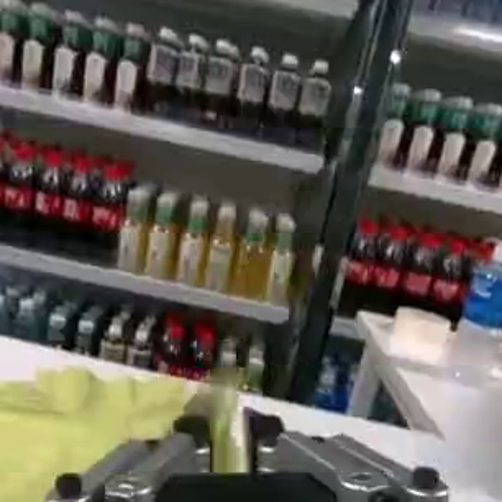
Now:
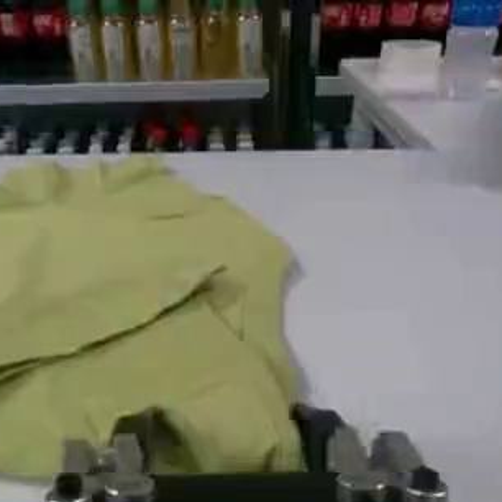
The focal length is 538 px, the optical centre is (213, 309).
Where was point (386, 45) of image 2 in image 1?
[401, 310]
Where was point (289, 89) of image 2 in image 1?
[306, 322]
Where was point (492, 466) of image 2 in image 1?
out of view
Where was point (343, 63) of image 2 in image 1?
[361, 315]
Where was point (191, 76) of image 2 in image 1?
[220, 289]
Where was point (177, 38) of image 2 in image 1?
[216, 255]
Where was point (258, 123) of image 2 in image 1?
[270, 342]
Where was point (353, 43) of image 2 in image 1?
[370, 296]
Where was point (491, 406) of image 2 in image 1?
out of view
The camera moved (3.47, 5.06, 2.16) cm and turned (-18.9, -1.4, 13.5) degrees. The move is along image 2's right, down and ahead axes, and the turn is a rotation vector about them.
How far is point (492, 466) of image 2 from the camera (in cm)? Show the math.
Match in image 1: out of view, so can't triangulate
Depth by eye ≈ 21.5 cm
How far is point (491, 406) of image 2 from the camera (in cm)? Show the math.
Match in image 1: out of view, so can't triangulate
Depth by eye ≈ 24.3 cm
